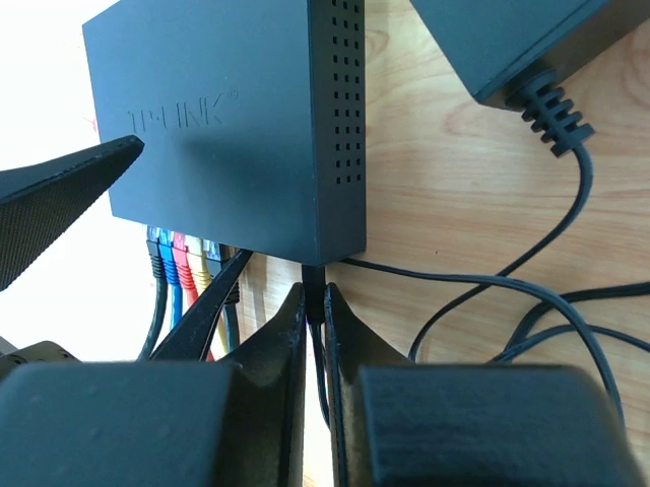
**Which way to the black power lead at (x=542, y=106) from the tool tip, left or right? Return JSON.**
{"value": "right"}

